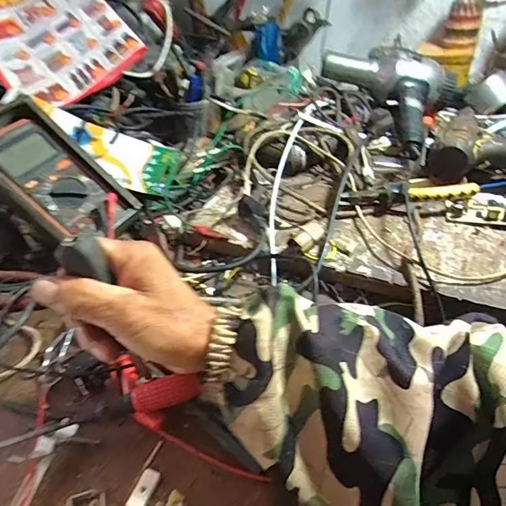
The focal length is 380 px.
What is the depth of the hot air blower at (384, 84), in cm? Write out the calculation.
Opposite edges: (323, 56), (423, 142)
Physical size ~ 21.3 cm
Size in the image = sqrt((423 - 323)**2 + (142 - 56)**2) = 132 px
Depth = focal length * physical size / size in the image = 380 * 21.3 / 132 = 61.3 cm
